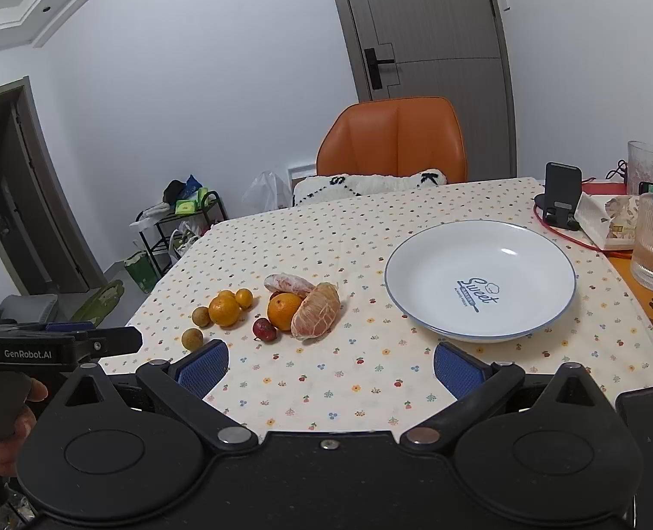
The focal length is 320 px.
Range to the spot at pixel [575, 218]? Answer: I'd estimate 37.2 cm.
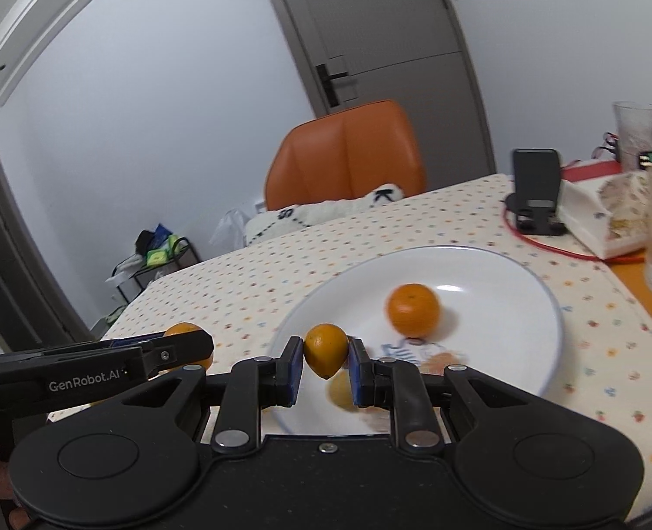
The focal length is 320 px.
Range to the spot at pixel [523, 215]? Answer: I'd estimate 31.7 cm.
